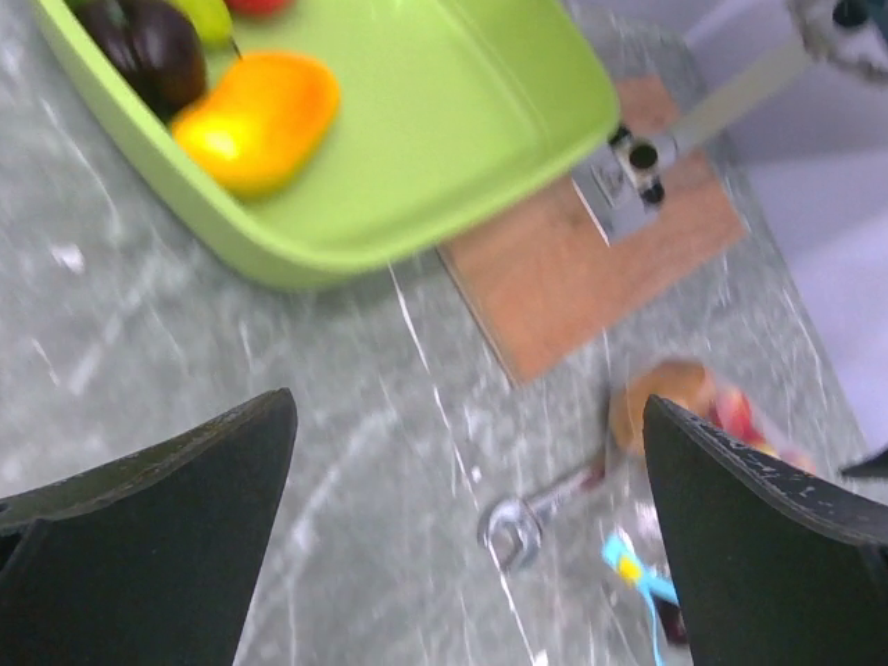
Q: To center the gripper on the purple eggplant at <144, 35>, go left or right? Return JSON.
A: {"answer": "left"}
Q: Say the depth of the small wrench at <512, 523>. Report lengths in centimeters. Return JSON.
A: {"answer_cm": 39.7}
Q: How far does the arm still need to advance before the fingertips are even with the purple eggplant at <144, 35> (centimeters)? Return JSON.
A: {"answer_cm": 21.1}
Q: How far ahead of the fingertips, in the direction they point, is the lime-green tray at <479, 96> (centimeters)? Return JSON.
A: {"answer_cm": 39.5}
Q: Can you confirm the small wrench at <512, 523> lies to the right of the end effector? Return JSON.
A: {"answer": true}
